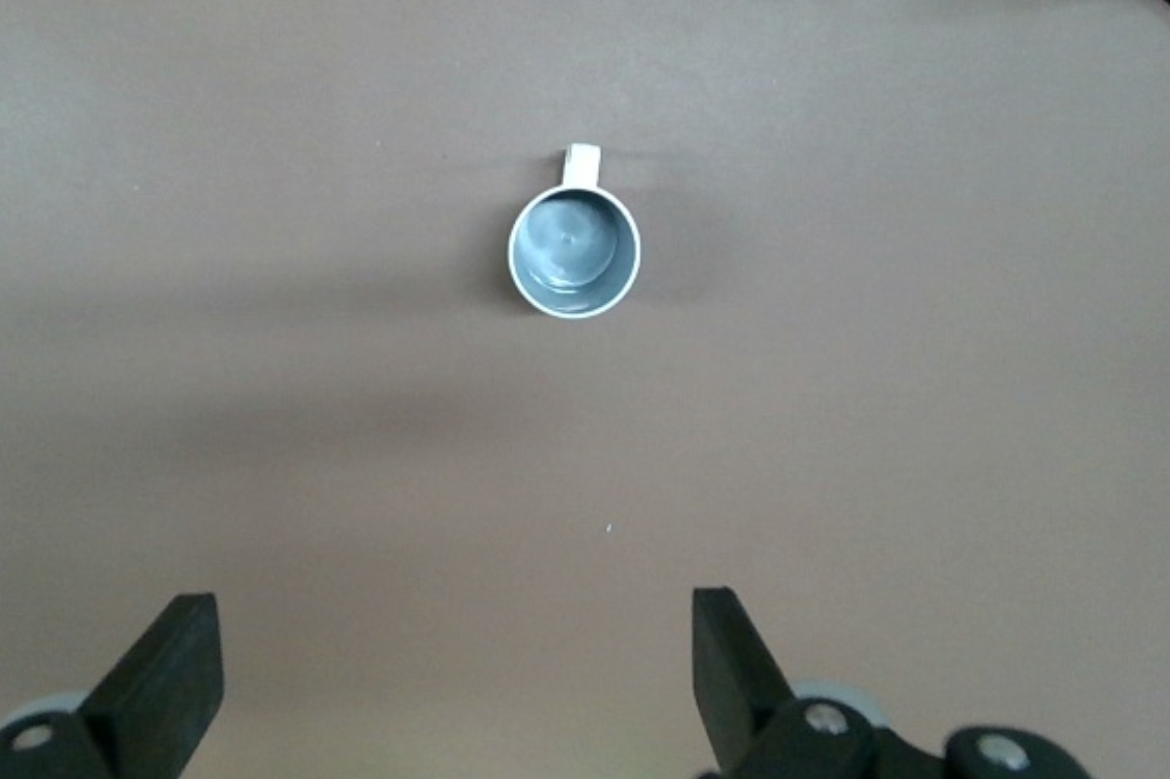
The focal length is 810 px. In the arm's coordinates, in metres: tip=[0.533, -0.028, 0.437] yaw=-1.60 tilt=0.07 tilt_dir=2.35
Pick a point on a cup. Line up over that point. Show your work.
Cup: pixel (574, 246)
Where the gripper would land: (520, 291)
Gap right in the image ≈ 0.041 m
Gap up in the image ≈ 0.035 m
Image right, in the arm's axes = (cos(yaw), sin(yaw)) = (cos(-1.60), sin(-1.60)) = (-0.029, -1.000)
Image up, in the arm's axes = (-sin(yaw), cos(yaw)) = (1.000, -0.029)
Move = gap right × image right + gap up × image up = 0.041 × (-0.029, -1.000) + 0.035 × (1.000, -0.029) = (0.034, -0.042) m
New position = tip + move = (0.533, -0.028) + (0.034, -0.042) = (0.567, -0.070) m
Length of the move = √(0.034² + (-0.042)²) = 0.054 m
Lined up before the move (within 0.02 m)? 0.054 ≥ 0.02, so no
